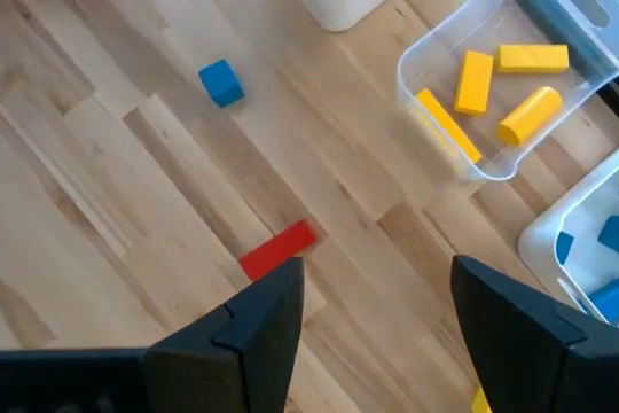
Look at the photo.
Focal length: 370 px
In the plane at right angles to the fingers, the tool must move to align with the yellow bar at (475, 76) by 12.1 centimetres right and 4.9 centimetres up.
Comparing the yellow cylinder with the red block, the fingertips are nearer to the red block.
To be level with the yellow bar at (475, 76), the gripper must still advance 30.2 centimetres.
